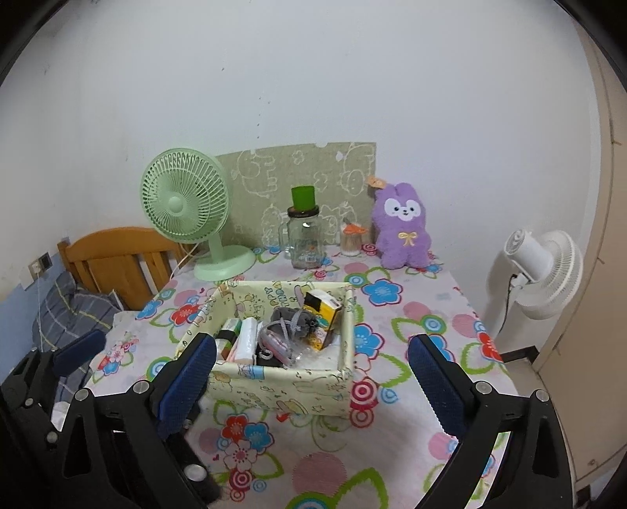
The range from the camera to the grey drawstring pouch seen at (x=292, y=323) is 28.2 centimeters.
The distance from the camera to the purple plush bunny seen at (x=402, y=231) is 51.5 centimeters.
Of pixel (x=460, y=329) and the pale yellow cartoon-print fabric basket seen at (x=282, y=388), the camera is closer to the pale yellow cartoon-print fabric basket seen at (x=282, y=388).
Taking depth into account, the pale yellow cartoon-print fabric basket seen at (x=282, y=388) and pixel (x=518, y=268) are 70.5 centimeters apart.
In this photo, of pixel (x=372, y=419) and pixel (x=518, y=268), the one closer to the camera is pixel (x=372, y=419).
